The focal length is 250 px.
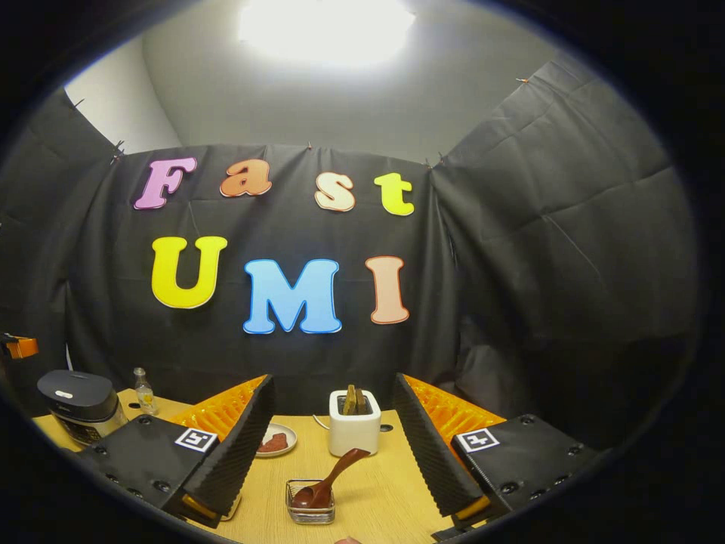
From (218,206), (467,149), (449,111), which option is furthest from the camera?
(449,111)

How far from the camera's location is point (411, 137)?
80.60 inches

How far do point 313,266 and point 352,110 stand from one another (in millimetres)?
1865

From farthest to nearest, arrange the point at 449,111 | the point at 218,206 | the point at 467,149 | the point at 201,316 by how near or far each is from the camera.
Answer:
the point at 449,111 → the point at 467,149 → the point at 218,206 → the point at 201,316

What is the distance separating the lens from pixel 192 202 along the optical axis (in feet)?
2.658

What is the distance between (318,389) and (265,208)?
2.798 feet

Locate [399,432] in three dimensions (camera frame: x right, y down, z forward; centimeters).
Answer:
(12.7, 54.4, 56.7)

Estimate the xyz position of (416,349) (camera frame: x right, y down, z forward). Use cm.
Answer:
(23.2, 36.4, 94.4)

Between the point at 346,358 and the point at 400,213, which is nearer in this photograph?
the point at 346,358

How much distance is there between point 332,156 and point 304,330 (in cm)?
98.3

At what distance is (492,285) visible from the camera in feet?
2.864

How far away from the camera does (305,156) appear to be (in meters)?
1.073

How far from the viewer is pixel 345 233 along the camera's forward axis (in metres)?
1.006

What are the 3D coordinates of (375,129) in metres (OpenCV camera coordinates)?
(0.172, -1.581, 1.975)

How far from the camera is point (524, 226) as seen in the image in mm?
705

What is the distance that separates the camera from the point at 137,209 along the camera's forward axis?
684 millimetres

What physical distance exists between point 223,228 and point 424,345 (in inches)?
39.14

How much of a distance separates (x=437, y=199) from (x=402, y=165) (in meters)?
0.308

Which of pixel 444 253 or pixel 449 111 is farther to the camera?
pixel 449 111

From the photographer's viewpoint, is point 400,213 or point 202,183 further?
point 400,213

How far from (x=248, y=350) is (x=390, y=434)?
58.6 cm

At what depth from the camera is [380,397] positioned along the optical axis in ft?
2.755

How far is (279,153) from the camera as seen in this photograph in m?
1.030
